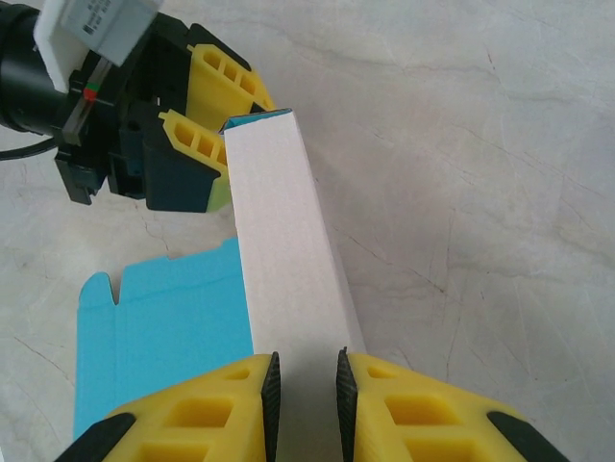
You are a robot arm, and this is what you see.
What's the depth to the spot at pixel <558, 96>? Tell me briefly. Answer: Roughly 0.277 m from the viewpoint.
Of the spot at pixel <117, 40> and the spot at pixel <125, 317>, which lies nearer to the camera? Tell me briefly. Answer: That's the spot at pixel <117, 40>.
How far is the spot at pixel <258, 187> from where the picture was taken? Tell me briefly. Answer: Close to 0.122 m.
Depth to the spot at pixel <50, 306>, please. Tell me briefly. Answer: 0.276 m or so.
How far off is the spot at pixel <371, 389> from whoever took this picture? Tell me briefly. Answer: About 0.070 m from the camera.
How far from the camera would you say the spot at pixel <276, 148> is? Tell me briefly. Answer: Roughly 0.127 m from the viewpoint.
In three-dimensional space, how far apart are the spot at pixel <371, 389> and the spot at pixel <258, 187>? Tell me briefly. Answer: Looks like 0.073 m.
